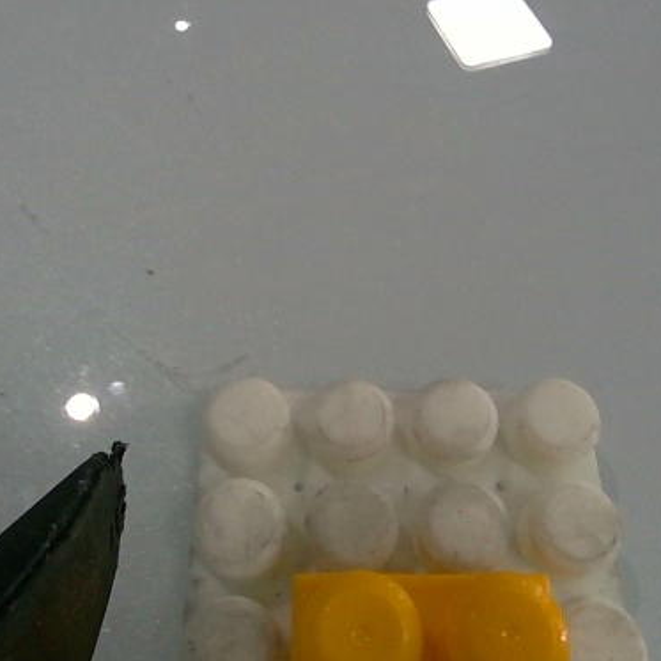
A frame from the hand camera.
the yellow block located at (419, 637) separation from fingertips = 0.071 metres.
